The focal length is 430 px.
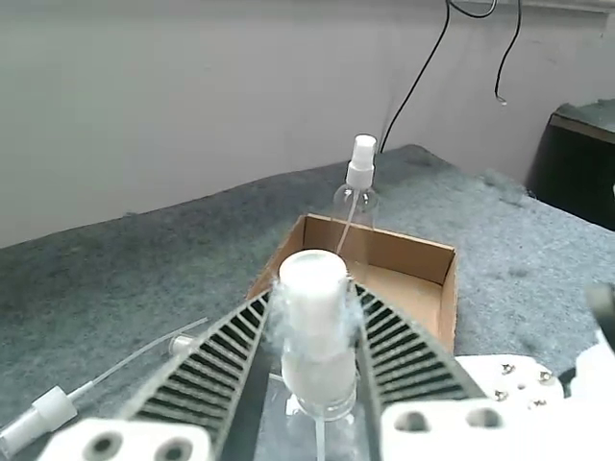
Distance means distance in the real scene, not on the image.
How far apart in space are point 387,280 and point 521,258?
0.167 m

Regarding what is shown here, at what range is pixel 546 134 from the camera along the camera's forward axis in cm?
112.5

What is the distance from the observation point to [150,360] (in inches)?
13.18

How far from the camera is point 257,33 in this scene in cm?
50.1

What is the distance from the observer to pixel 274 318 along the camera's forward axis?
0.120 metres

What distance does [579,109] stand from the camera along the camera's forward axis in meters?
1.110

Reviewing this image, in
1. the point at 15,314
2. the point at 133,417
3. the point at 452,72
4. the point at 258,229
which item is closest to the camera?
the point at 133,417

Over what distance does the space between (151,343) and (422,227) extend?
13.43 inches

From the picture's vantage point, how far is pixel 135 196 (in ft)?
1.652

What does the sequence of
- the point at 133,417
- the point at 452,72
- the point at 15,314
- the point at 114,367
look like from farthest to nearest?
the point at 452,72 → the point at 15,314 → the point at 114,367 → the point at 133,417

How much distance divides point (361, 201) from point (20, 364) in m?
0.299

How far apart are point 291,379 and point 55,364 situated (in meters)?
0.272

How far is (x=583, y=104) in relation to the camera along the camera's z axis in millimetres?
1168

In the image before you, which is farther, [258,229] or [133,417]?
[258,229]

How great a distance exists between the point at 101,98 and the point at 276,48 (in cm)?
21.1

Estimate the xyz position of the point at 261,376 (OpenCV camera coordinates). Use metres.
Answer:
(-0.011, 0.036, 0.109)

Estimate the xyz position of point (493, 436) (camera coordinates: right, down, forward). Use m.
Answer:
(0.031, 0.034, 0.072)

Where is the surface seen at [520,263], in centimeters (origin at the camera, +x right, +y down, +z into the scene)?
(23.5, 3.6, 48.1)

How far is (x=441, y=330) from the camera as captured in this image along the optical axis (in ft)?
1.208

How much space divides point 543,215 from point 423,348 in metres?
0.558

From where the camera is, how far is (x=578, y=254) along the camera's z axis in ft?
1.653

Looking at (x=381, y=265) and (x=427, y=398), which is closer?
(x=427, y=398)
